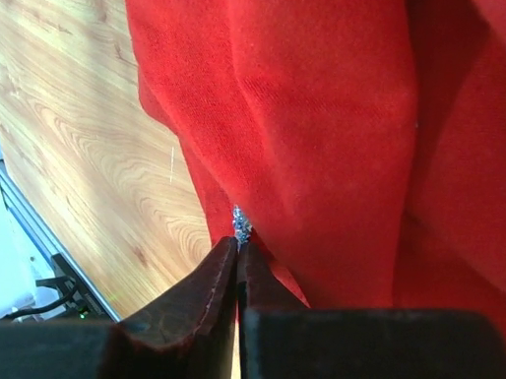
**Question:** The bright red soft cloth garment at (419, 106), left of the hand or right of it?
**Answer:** Going by the photo, right.

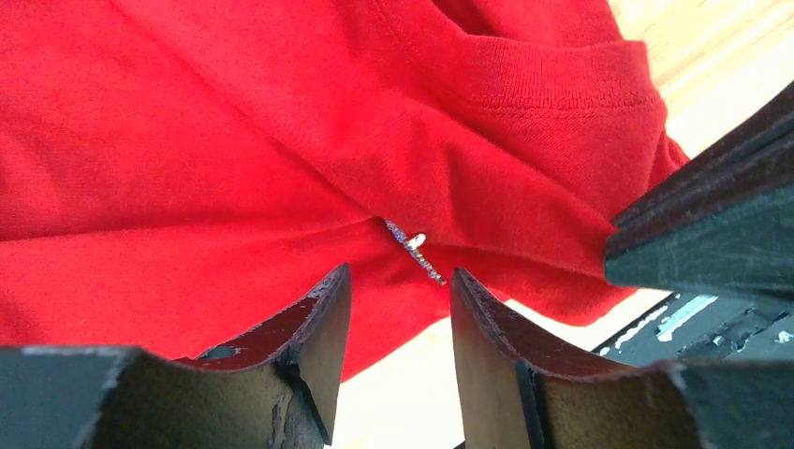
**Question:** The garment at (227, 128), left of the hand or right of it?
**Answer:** Going by the photo, left.

